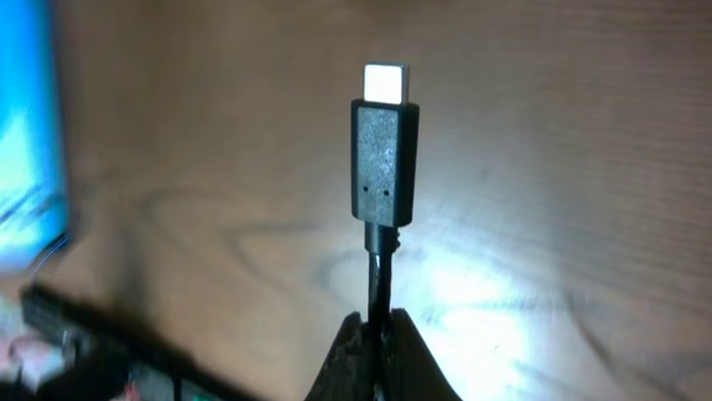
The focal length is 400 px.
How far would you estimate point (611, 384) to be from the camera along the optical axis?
24.3 centimetres

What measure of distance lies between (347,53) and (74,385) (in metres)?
0.434

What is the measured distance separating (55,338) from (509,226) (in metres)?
0.559

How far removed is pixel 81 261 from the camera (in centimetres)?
48.8

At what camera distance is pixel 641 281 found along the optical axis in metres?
0.222

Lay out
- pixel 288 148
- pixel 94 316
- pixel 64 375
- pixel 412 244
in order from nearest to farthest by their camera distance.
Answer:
pixel 412 244, pixel 288 148, pixel 64 375, pixel 94 316

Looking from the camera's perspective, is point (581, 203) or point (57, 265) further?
point (57, 265)

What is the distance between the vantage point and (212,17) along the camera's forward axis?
0.314 m

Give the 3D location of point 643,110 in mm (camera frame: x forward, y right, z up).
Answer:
(203, 151, 47)

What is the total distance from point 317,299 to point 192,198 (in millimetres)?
152

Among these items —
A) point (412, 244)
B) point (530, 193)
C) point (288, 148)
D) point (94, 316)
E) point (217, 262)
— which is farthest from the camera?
point (94, 316)

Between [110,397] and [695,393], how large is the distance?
510mm

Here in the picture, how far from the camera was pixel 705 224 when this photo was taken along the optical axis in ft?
0.664

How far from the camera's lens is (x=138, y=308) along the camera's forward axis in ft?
1.502

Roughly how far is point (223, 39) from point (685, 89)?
304mm

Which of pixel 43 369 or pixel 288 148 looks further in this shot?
pixel 43 369

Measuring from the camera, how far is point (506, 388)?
0.903ft

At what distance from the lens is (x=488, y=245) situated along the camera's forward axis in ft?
0.843

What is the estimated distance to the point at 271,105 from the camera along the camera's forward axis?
30.9 cm

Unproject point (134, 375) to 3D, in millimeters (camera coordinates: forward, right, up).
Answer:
(441, -242, -192)

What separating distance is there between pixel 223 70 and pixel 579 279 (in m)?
0.299

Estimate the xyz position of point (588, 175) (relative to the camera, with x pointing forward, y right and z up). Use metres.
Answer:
(0.222, 0.132, 0.014)
